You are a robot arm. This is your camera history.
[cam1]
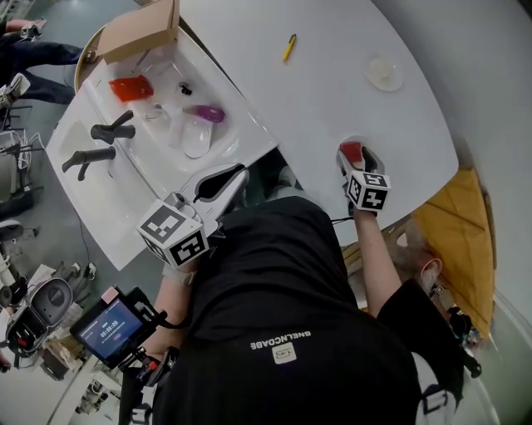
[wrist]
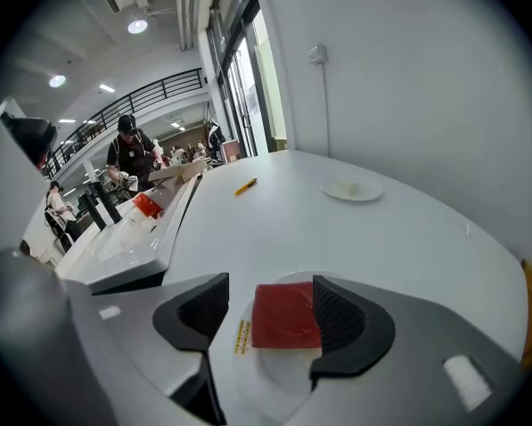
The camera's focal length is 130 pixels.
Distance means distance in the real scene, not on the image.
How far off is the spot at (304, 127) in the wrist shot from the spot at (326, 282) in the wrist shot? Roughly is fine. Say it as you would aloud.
Eighty-seven centimetres.
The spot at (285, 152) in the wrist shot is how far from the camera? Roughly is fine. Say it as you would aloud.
Eighty-five centimetres.
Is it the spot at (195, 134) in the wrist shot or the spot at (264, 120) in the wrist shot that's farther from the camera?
The spot at (195, 134) in the wrist shot.
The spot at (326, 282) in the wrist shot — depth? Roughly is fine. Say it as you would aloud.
Seven centimetres.
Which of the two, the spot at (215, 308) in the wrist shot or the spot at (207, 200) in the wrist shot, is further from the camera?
The spot at (207, 200) in the wrist shot.
